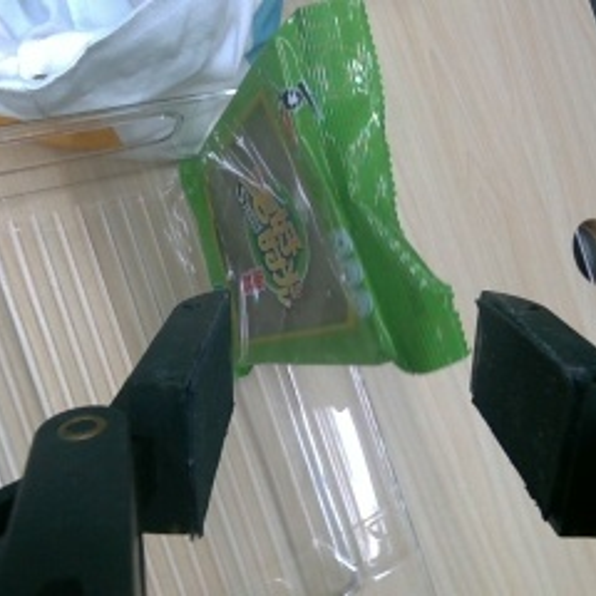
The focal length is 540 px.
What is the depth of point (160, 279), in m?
0.278
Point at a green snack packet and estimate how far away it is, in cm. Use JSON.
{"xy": [341, 301], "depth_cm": 17.7}
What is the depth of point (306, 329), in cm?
20.4
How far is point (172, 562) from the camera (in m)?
0.266
